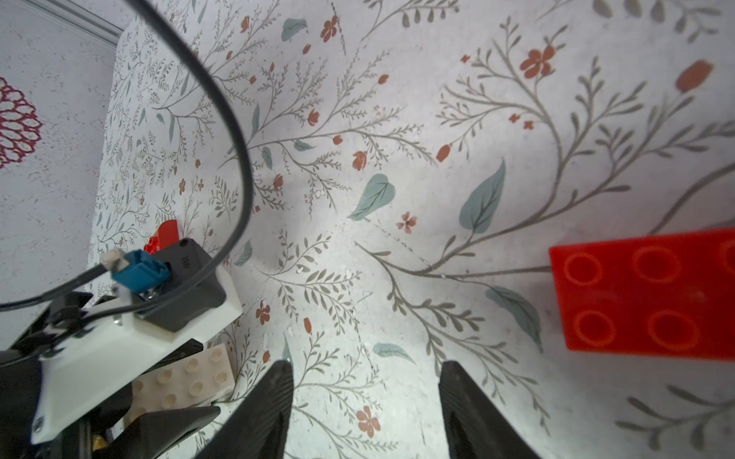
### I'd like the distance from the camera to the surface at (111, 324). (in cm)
Maybe 13 centimeters.

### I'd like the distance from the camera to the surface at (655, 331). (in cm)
Maybe 7 centimeters.

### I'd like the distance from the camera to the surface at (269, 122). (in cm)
Maybe 22 centimeters.

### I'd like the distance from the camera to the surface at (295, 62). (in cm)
Maybe 21 centimeters.

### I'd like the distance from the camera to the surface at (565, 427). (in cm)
Maybe 10 centimeters.

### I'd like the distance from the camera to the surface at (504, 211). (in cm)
Maybe 12 centimeters.

